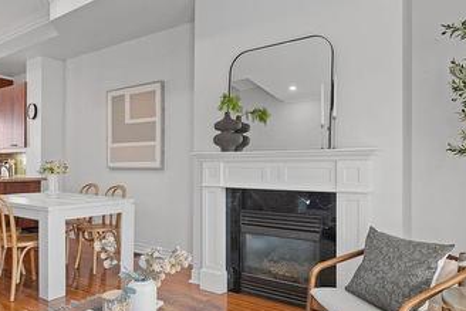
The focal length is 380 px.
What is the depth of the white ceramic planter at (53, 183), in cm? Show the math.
Opposite edges: (52, 174), (52, 194)
Physical span: about 24.2 cm
Span in pixels = 194 - 174 = 20 px
Distance from the camera = focal length * physical span / span in pixels = 380 * 24.2 / 20 = 459.8 cm
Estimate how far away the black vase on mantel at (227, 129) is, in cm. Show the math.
Opposite edges: (227, 112), (227, 152)
Physical span: about 35.2 cm
Span in pixels = 152 - 112 = 40 px
Distance from the camera = focal length * physical span / span in pixels = 380 * 35.2 / 40 = 334.4 cm
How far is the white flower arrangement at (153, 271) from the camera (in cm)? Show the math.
Opposite edges: (103, 263), (191, 263)
Physical span: about 38.9 cm
Span in pixels = 191 - 103 = 88 px
Distance from the camera = focal length * physical span / span in pixels = 380 * 38.9 / 88 = 168.0 cm
